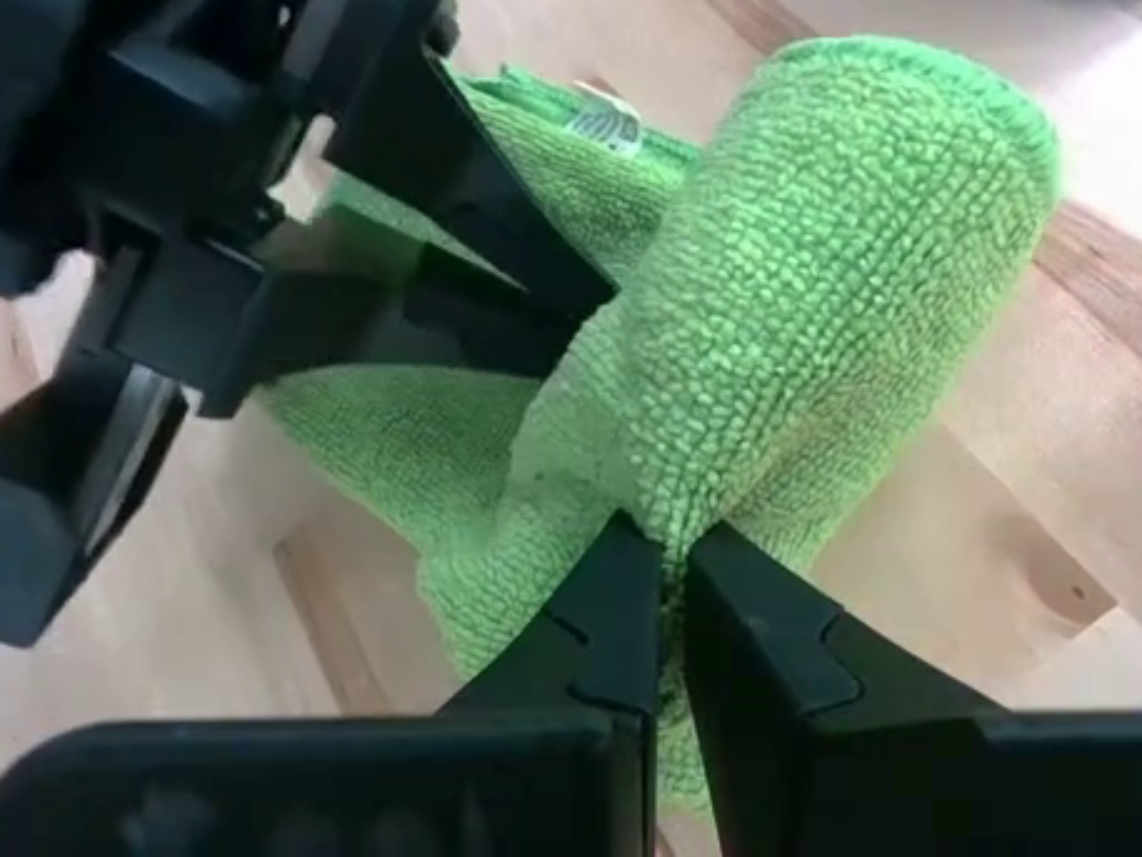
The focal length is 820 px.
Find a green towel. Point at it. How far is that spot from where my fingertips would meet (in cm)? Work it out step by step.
Where the fingertips would meet: at (687, 542), depth ≈ 10.9 cm
Green towel: at (815, 246), depth ≈ 9.6 cm
Forward = object depth - fingertip depth = 9.6 - 10.9 = -1.3 cm
Right of the fingertips ≈ 1.4 cm
Down from the fingertips ≈ -3.7 cm
Straight-line distance = sqrt(forward^2 + right^2 + down^2) = sqrt((-1.3)^2 + 1.4^2 + (-3.7)^2) = 4.2 cm
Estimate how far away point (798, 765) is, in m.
0.062
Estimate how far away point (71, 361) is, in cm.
13.6
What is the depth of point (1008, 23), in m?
0.174
